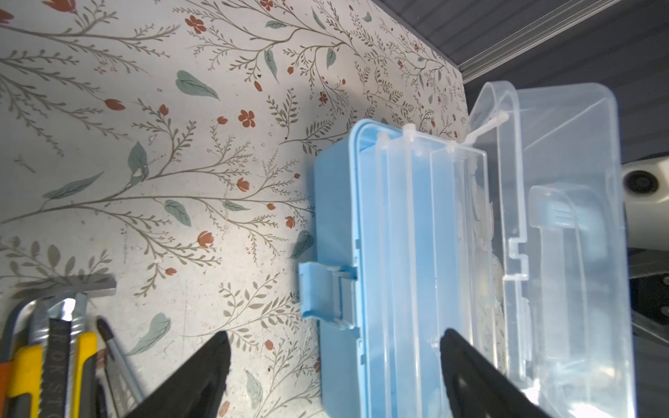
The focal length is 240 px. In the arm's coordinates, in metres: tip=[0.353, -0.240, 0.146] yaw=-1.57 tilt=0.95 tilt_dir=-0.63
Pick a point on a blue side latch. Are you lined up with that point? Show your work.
Blue side latch: at (326, 282)
Spot straight below the gripper: (230, 308)
Gap right in the image: about 0.066 m
Gap up in the image: about 0.018 m
Image right, in the arm's axes = (cos(yaw), sin(yaw)) = (cos(-1.57), sin(-1.57)) = (0.001, -1.000)
Image up, in the arm's axes = (-sin(yaw), cos(yaw)) = (1.000, 0.001)
Move = gap right * image right + gap up * image up = 0.066 * (0.001, -1.000) + 0.018 * (1.000, 0.001) = (0.018, -0.066) m
Target = tip + move = (0.353, -0.240) + (0.018, -0.066) = (0.371, -0.306) m
Distance to move = sqrt(0.018^2 + (-0.066)^2) = 0.068 m
Lined up (within 0.02 m)? 0.068 >= 0.02, so no
